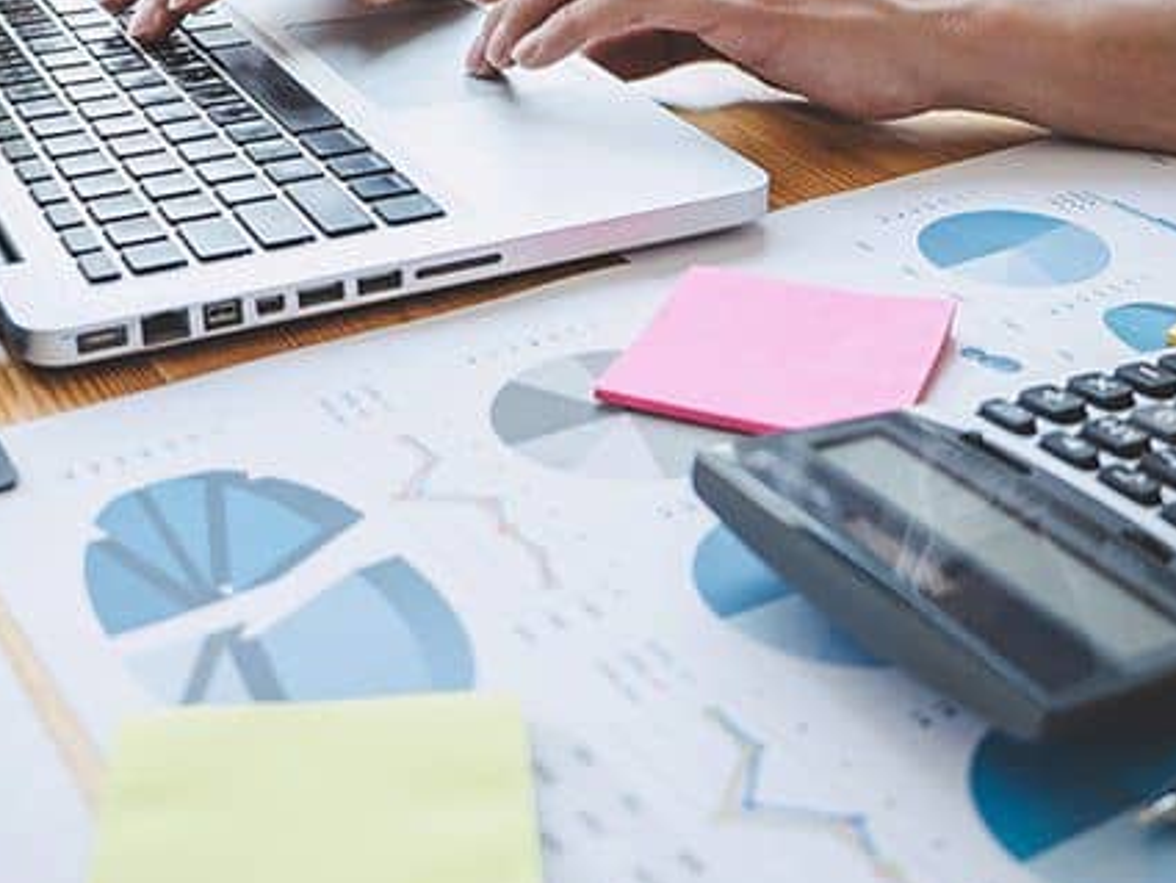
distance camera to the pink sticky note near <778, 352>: 0.61 metres
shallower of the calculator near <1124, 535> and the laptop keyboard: the calculator
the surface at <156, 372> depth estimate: 0.61 metres
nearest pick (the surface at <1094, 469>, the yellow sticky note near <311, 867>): the yellow sticky note near <311, 867>
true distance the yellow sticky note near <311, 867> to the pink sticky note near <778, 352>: 0.21 metres
